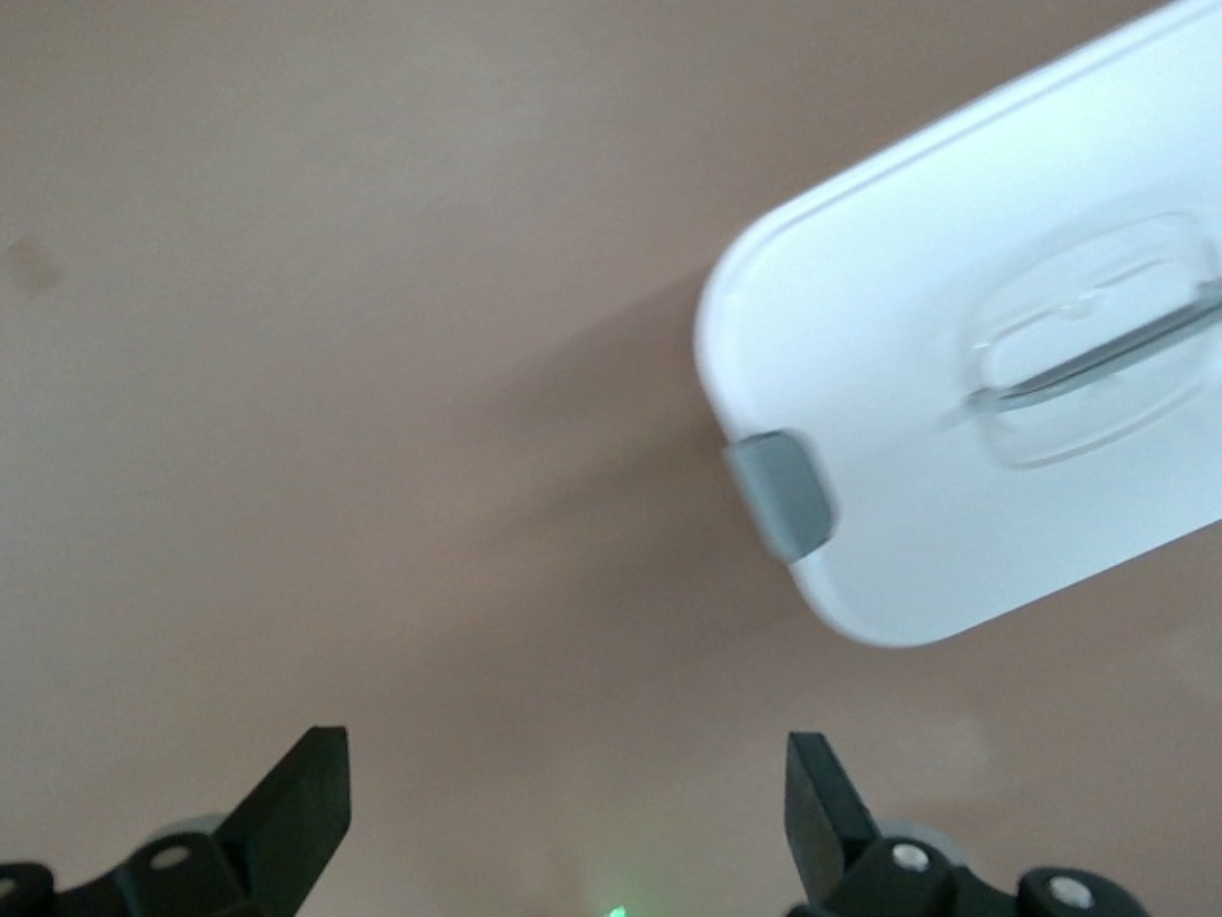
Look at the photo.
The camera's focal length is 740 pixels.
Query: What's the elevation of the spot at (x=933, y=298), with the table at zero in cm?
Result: 14.7 cm
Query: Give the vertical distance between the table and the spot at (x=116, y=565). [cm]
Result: 0.0 cm
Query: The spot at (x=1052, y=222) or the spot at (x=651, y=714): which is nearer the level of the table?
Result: The spot at (x=651, y=714)
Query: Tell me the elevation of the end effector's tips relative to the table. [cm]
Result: 34.0 cm
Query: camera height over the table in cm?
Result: 47.4 cm
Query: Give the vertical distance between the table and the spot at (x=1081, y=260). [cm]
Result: 14.4 cm
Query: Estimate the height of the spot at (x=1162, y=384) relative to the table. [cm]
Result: 14.5 cm
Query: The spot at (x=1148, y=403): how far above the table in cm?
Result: 14.5 cm
